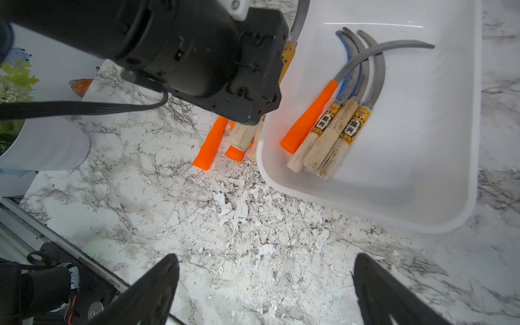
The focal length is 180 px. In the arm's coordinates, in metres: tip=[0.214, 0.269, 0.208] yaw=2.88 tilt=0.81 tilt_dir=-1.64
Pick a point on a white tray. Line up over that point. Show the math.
White tray: pixel (403, 181)
Where the gripper would land: (287, 239)
Error right in the image ≈ 0.173 m
Error up in the image ≈ 0.080 m
Image right, in the arm's axes = (cos(yaw), sin(yaw)) = (cos(2.88), sin(2.88)) = (-0.966, 0.259)
Image up, in the arm's axes = (-sin(yaw), cos(yaw)) = (-0.259, -0.966)
Move = error right * image right + error up * image up = 0.173 * (-0.966, 0.259) + 0.080 * (-0.259, -0.966) = (-0.188, -0.032) m
Goal = tip + move = (0.214, 0.269) + (-0.188, -0.032) = (0.026, 0.237) m
Distance to move = sqrt((-0.188)^2 + (-0.032)^2) = 0.191 m
Lined up before moving (within 0.02 m)? 0.191 >= 0.02, so no
